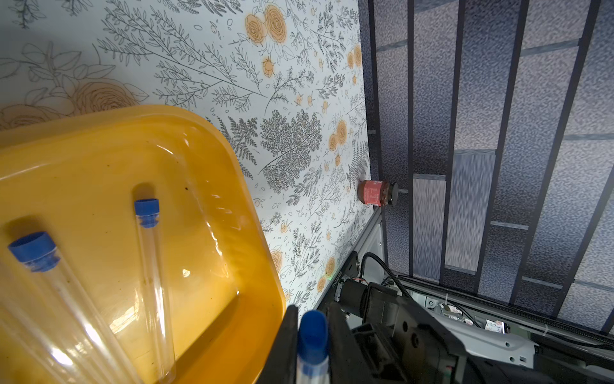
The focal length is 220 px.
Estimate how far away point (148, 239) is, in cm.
18.2
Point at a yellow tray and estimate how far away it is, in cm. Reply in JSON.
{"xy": [77, 165], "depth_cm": 14.5}
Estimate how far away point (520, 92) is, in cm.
41.9
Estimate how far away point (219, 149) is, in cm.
16.5
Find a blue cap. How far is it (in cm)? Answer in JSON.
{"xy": [312, 347], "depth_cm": 8.0}
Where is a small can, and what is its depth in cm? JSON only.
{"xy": [378, 194], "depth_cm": 49.8}
